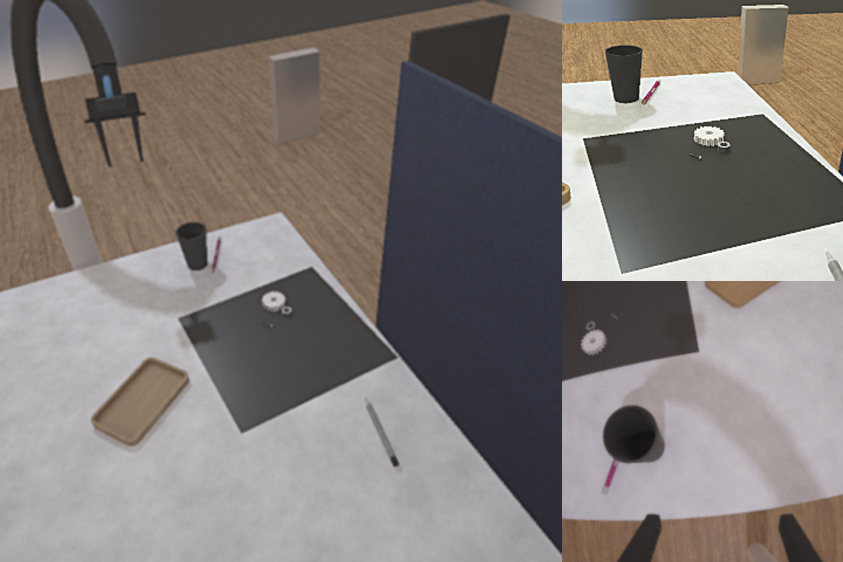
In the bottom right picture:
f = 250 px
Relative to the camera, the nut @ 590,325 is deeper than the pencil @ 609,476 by 9 centimetres.
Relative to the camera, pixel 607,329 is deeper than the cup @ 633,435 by 8 centimetres.
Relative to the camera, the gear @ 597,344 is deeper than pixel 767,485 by 7 centimetres.
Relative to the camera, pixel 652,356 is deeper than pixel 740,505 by 7 centimetres.
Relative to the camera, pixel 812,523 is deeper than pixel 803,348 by 64 centimetres.
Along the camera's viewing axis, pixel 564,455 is 40 centimetres out.
